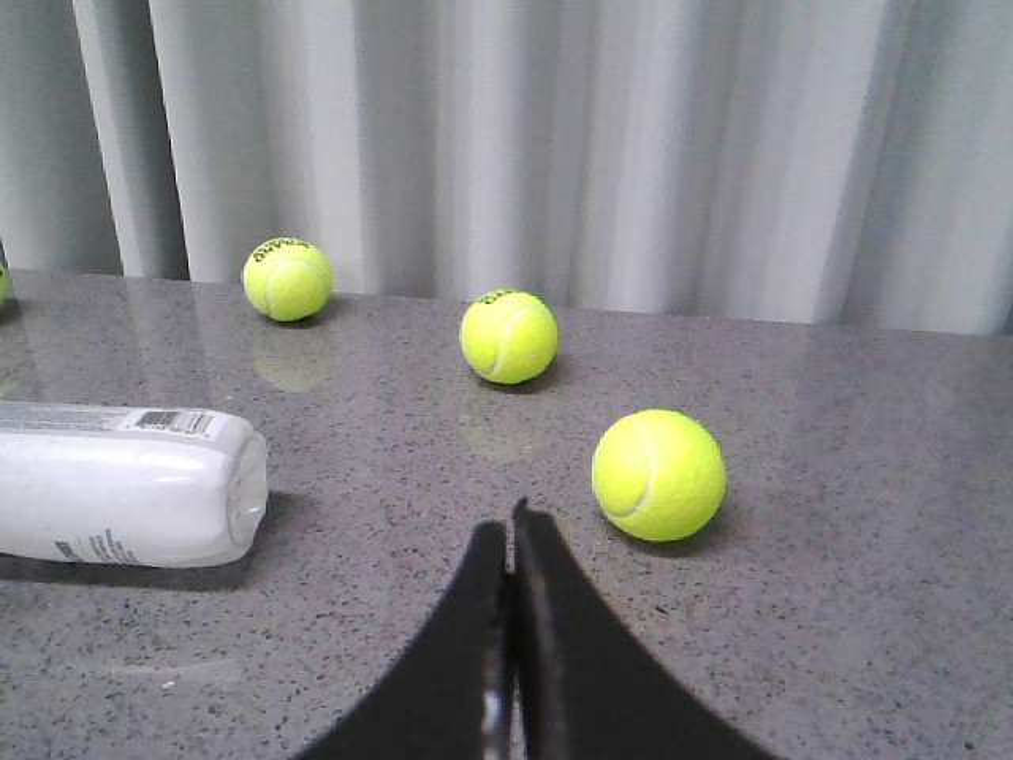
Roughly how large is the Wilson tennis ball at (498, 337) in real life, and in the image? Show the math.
True span ≈ 6.8 cm
Endpoints: (459, 337), (557, 337)
Span in the image = 557 - 459 = 98 px
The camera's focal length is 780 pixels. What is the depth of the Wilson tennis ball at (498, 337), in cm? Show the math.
Depth = focal length · true span / span in the image = 780 · 6.8 / 98 = 54.1 cm
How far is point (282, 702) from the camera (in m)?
0.308
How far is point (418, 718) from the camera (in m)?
0.067
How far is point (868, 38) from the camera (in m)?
0.580
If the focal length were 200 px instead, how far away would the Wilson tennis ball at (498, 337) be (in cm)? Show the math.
Depth = focal length · true span / span in the image = 200 · 6.8 / 98 = 13.9 cm
